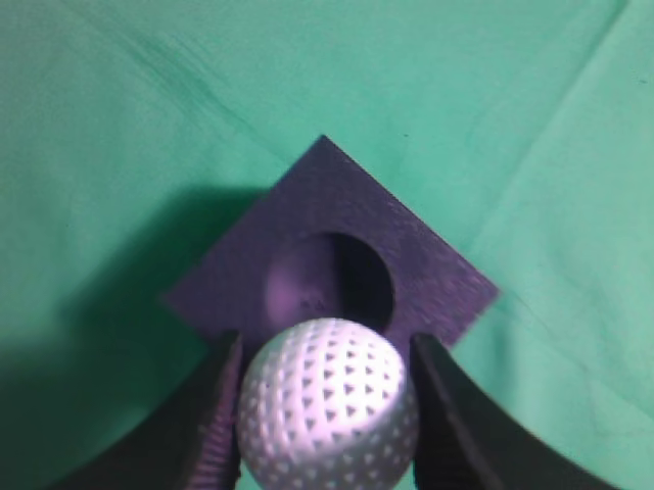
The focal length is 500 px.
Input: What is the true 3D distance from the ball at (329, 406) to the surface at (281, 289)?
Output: ~8 cm.
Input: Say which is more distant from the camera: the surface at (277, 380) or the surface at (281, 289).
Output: The surface at (281, 289).
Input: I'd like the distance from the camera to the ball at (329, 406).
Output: ~9 cm.
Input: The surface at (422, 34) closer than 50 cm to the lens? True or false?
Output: True.
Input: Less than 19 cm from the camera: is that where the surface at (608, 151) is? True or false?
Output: False.
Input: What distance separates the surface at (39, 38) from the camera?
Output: ~29 cm.
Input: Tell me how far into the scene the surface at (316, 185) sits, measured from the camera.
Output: ~17 cm.
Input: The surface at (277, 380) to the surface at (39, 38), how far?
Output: ~28 cm.
